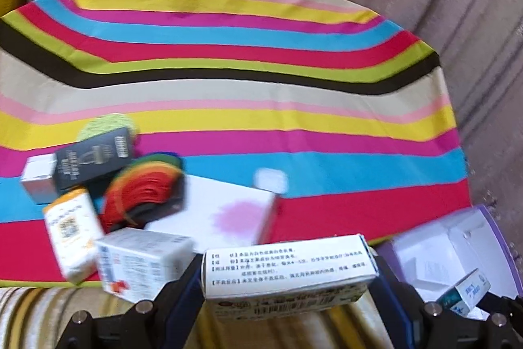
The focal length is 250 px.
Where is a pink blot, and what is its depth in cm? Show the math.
Location: (240, 218)
Endpoints: (215, 214), (261, 220)
Span in the image = √((261 − 215)² + (220 − 214)²) = 46 px
True span ≈ 3.4 cm
Depth = focal length × true span ÷ span in the image = 250 × 3.4 ÷ 46 = 18.5 cm
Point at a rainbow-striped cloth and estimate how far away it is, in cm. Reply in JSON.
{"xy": [238, 73], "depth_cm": 38.3}
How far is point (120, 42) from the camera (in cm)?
33.3
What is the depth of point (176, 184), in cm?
17.3
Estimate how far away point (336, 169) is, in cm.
31.0
